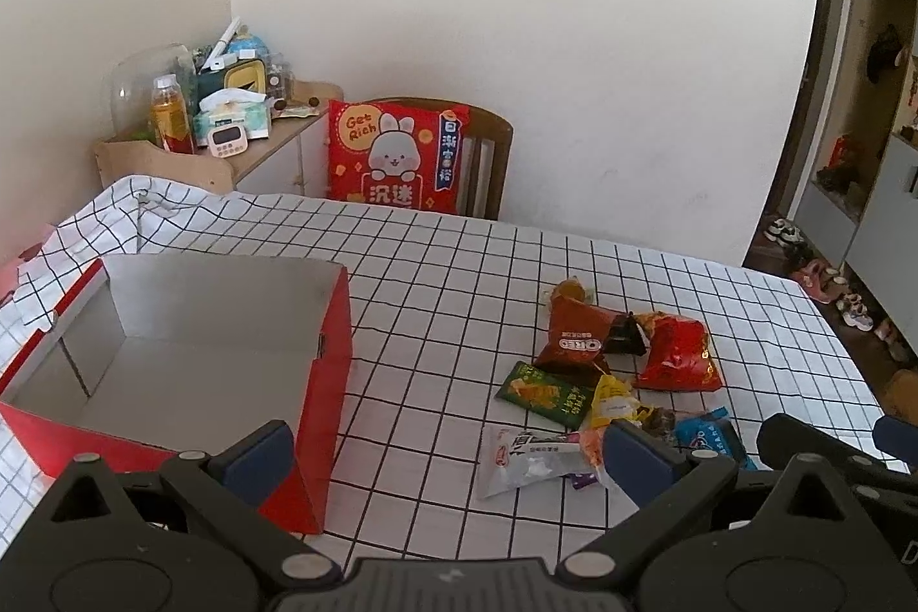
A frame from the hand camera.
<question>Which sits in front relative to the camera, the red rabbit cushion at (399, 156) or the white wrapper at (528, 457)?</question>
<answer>the white wrapper</answer>
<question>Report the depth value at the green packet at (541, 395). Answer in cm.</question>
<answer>43.3 cm</answer>
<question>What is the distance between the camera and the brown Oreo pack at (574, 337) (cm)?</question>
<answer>44.8 cm</answer>
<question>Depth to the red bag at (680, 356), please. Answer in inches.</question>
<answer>17.0 in</answer>
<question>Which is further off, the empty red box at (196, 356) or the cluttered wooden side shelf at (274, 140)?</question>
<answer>the cluttered wooden side shelf</answer>
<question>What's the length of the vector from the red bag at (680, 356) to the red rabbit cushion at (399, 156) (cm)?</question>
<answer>87.9 cm</answer>
